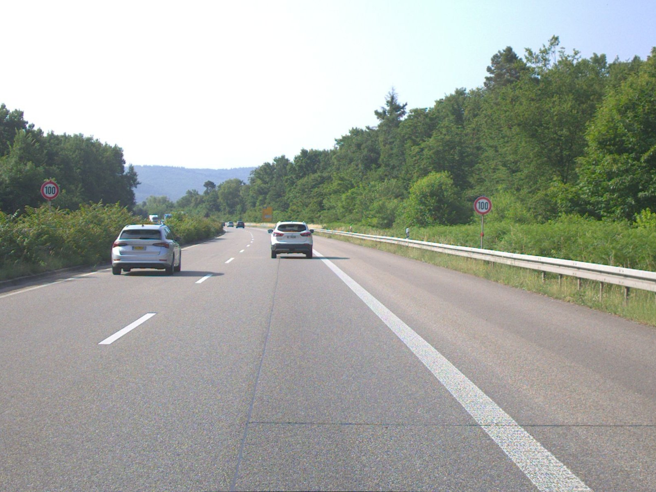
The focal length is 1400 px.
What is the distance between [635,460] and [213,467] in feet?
9.10

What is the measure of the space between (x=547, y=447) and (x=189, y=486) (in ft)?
9.25

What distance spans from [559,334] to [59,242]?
1057 inches

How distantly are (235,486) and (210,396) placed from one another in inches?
160

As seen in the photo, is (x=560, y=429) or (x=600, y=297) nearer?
(x=560, y=429)

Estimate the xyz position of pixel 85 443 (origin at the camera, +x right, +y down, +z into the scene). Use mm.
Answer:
(-1693, 1370, 9809)

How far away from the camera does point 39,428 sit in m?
10.3

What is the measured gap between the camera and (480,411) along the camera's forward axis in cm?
1155

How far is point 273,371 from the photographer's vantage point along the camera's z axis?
47.3ft

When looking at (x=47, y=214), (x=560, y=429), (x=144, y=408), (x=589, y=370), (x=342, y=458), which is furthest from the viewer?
(x=47, y=214)

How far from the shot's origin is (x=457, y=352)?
16.6 m

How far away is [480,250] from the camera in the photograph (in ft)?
151

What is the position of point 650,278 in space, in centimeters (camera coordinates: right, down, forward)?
(539, 54, 2358)

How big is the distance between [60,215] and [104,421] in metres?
33.3

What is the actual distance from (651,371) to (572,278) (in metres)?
15.6

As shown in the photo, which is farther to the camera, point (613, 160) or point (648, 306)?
point (613, 160)

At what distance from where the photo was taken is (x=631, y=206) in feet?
181

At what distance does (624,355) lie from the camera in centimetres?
1652

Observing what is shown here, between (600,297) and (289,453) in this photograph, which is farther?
(600,297)

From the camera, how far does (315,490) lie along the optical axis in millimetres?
8028

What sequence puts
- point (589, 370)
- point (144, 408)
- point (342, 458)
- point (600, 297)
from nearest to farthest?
1. point (342, 458)
2. point (144, 408)
3. point (589, 370)
4. point (600, 297)

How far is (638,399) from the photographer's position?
490 inches

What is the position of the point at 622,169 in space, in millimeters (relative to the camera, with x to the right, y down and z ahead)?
(11394, -2942, 54591)
